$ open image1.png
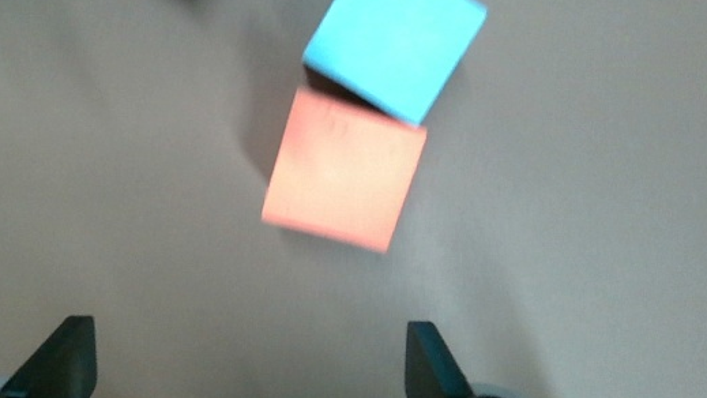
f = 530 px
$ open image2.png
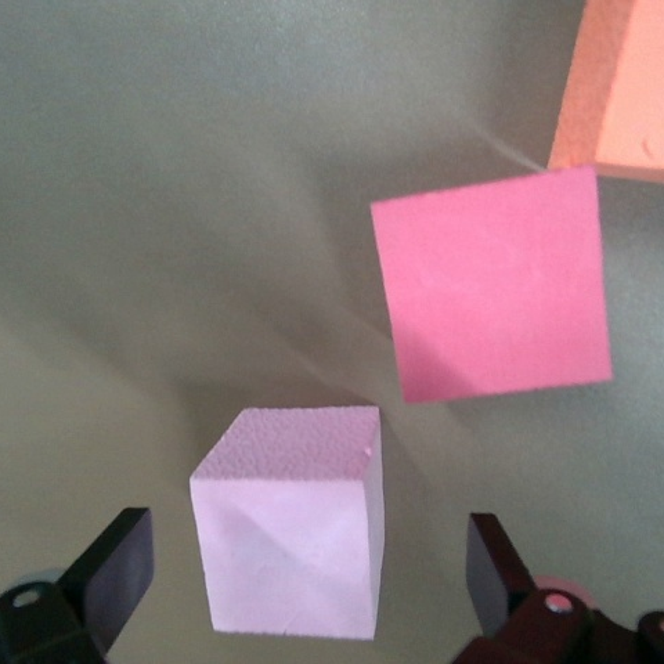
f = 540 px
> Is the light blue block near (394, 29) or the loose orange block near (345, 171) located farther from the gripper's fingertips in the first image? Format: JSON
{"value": "light blue block"}
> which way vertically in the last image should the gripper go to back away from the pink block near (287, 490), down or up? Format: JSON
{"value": "down"}
